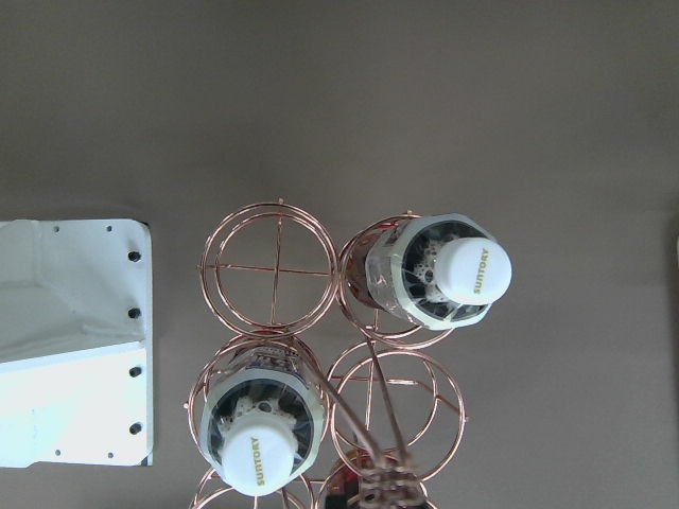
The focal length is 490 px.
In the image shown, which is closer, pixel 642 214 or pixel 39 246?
pixel 642 214

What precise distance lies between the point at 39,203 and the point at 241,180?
0.227 m

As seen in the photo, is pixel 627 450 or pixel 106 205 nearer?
pixel 627 450

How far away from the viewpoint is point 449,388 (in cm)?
49.4

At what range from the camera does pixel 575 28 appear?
0.485 meters

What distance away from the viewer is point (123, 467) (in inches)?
20.69

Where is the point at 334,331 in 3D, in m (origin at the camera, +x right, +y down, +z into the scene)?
(-0.005, 0.076, 0.504)

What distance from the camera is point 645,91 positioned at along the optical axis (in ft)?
1.567

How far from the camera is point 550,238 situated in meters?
0.485

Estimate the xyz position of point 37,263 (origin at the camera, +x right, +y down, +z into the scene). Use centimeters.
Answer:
(-32.1, 0.6, 52.3)

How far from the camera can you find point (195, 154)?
521mm

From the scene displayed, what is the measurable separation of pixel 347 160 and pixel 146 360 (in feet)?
0.958

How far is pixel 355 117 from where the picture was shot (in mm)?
504

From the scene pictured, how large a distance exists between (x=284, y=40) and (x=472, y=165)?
233 mm

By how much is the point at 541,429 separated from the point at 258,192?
370mm

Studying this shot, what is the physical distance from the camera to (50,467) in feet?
1.752

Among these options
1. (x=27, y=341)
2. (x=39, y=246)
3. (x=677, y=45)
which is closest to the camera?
(x=27, y=341)

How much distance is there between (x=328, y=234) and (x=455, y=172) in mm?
142

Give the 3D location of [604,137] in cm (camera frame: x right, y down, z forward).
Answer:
(25.8, -11.7, 48.1)

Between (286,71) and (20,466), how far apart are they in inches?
19.64

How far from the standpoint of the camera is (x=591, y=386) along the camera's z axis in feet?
1.573

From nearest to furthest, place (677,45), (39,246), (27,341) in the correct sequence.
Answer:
1. (27,341)
2. (677,45)
3. (39,246)

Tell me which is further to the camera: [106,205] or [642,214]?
[106,205]
